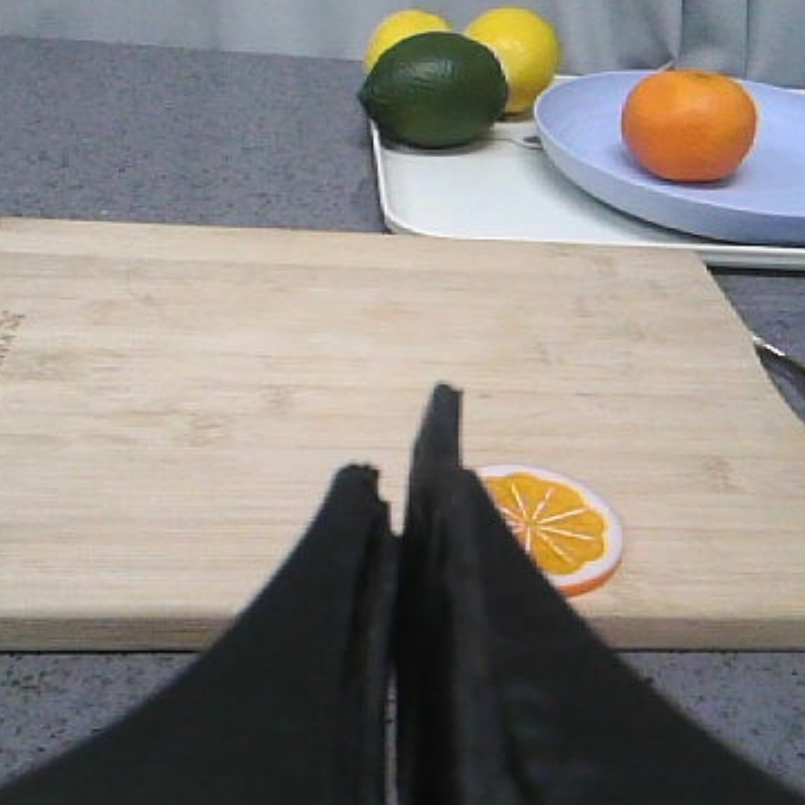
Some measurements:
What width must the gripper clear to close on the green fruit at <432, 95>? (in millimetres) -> 76 mm
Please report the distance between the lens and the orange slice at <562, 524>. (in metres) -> 0.344 m
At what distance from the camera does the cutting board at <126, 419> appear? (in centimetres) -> 37.7 cm
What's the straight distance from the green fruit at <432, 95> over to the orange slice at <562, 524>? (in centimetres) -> 33.7 cm
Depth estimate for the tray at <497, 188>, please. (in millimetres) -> 621 mm
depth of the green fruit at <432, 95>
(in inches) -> 24.5 in
